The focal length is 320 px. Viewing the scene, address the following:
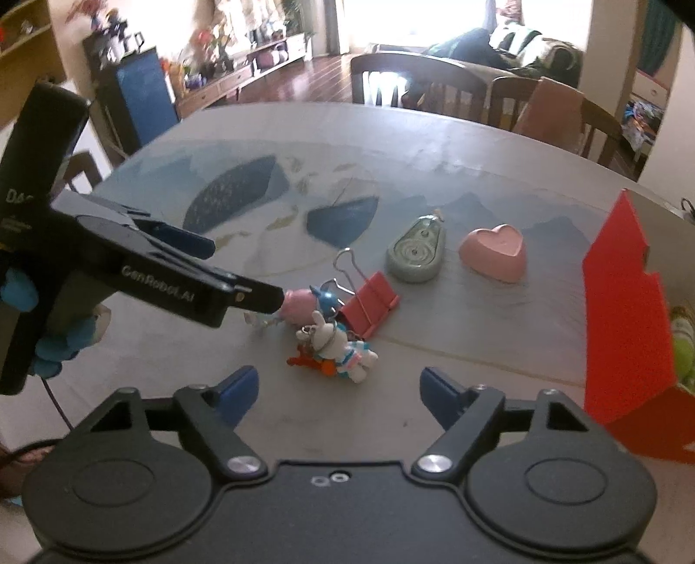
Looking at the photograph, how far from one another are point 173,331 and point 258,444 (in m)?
0.135

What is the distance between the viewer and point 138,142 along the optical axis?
1.739 m

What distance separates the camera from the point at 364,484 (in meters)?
0.053

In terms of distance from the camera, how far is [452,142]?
44.2 cm

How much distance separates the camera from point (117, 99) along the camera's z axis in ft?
4.836

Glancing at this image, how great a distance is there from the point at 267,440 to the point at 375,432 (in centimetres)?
7.6

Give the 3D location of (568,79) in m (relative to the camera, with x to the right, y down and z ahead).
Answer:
(1.252, -1.197, 1.123)

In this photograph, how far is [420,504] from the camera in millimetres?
46

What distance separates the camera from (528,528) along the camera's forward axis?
1.40 inches

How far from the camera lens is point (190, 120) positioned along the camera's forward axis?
600mm

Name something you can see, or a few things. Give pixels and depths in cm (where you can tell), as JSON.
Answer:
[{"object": "green bottle", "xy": [683, 347]}, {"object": "pink heart box", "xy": [495, 254], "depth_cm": 27.2}, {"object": "red-walled open box", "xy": [626, 313]}, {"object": "green oval case", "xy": [416, 256], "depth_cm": 28.4}, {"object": "red binder clip", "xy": [373, 303], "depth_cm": 25.5}]

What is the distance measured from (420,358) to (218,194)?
1.062ft

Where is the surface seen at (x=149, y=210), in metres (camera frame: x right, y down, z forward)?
(-0.267, -0.123, 0.388)

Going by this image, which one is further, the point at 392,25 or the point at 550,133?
the point at 392,25

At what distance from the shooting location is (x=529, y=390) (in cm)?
21.3

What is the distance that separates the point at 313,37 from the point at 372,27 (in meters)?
0.779

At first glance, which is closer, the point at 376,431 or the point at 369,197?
the point at 376,431
